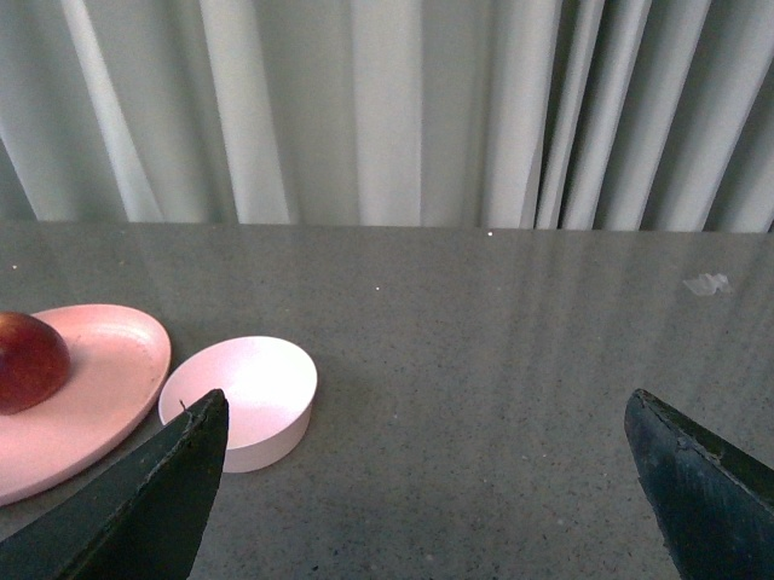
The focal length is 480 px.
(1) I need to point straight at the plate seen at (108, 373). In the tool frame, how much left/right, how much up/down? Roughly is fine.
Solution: 27 cm left and 22 cm down
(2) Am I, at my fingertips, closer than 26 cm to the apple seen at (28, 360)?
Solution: no
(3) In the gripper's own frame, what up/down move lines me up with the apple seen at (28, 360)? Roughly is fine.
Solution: 18 cm down
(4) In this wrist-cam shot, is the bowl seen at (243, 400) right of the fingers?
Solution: no
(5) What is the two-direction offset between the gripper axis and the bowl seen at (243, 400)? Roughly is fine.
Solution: 13 cm left and 22 cm down
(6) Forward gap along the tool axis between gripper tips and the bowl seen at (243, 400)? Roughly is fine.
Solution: 24 cm
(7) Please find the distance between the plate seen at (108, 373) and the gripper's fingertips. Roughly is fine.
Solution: 45 cm
